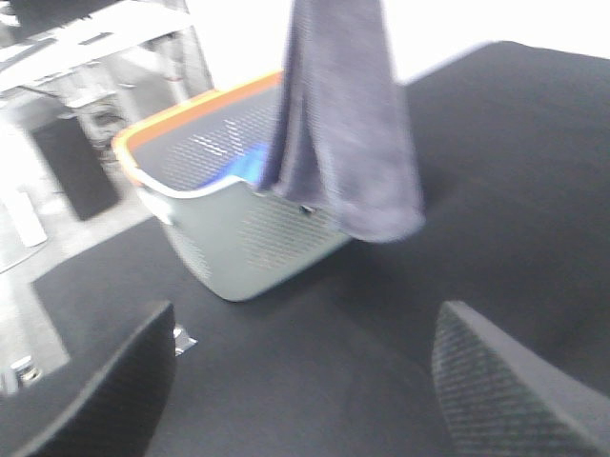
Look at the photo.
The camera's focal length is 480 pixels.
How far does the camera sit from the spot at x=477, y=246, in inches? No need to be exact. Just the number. 25
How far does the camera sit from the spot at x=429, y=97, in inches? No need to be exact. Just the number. 40
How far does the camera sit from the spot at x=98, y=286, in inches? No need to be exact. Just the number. 28
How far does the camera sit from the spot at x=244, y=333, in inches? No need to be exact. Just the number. 23
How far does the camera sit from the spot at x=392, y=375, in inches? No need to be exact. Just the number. 20
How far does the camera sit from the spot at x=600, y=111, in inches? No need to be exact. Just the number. 34
